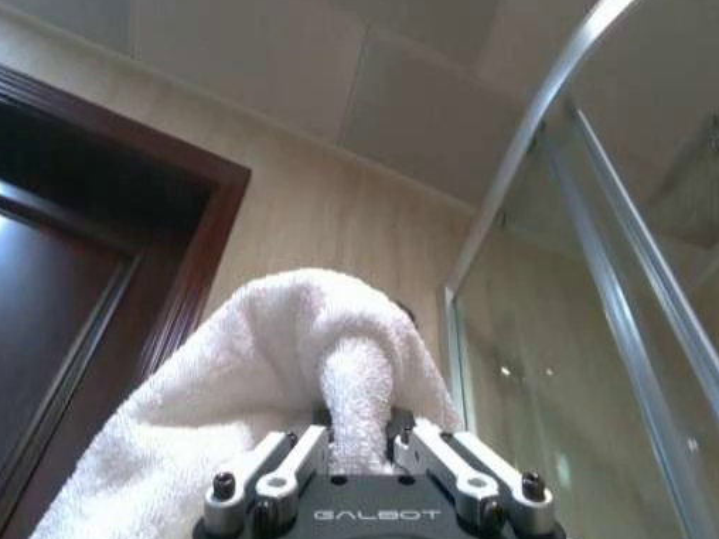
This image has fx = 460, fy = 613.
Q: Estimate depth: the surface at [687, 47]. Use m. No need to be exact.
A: Close to 1.15 meters.
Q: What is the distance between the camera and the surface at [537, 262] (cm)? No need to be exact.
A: It's about 91 centimeters away.
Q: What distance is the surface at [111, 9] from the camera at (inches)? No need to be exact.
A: It's about 49 inches away.
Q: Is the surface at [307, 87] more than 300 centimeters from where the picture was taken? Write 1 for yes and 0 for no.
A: 0
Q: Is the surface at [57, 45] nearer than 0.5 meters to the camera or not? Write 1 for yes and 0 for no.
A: 0
